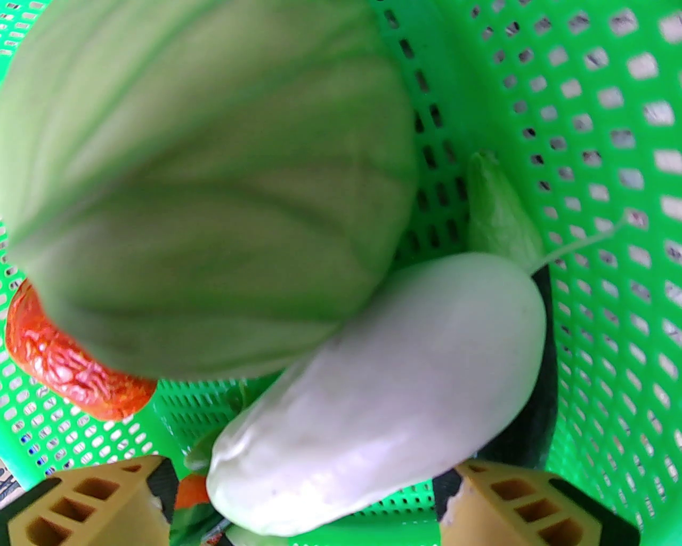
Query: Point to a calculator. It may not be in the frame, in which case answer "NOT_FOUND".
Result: NOT_FOUND
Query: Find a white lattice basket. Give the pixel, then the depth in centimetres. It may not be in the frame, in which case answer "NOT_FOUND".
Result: NOT_FOUND
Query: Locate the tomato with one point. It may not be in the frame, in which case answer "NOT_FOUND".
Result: (64,362)
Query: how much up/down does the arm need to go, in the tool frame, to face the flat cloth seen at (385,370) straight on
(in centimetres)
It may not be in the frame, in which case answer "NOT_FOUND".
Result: NOT_FOUND
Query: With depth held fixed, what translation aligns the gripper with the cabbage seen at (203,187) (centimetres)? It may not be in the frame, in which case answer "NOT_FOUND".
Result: Move 2.0 centimetres to the left and 7.1 centimetres up.
